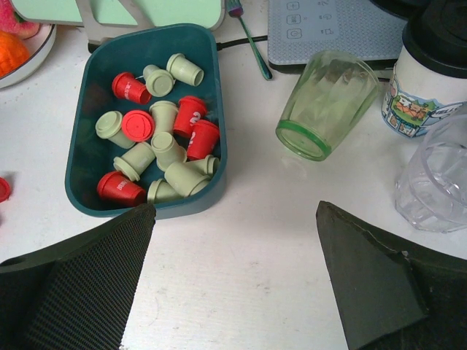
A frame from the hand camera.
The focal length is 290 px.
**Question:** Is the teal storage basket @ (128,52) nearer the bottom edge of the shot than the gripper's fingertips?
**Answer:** No

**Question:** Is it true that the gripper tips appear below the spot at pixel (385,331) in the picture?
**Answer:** No

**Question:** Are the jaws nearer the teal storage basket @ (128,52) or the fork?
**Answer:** The teal storage basket

